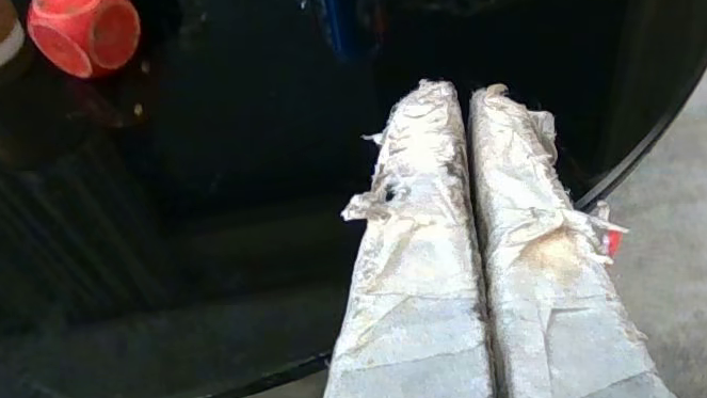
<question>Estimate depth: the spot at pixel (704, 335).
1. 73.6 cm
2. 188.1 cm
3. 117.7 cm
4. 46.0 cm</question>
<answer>1</answer>
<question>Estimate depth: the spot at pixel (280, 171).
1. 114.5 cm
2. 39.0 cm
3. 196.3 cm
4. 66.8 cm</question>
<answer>2</answer>
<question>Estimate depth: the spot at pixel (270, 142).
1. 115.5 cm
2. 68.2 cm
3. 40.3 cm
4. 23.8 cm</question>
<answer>3</answer>
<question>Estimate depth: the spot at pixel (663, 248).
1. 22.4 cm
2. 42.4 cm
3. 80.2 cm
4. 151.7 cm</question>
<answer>3</answer>
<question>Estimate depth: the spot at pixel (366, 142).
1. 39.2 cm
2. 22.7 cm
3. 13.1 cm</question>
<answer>1</answer>
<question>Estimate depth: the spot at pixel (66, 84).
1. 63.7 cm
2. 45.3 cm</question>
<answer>2</answer>
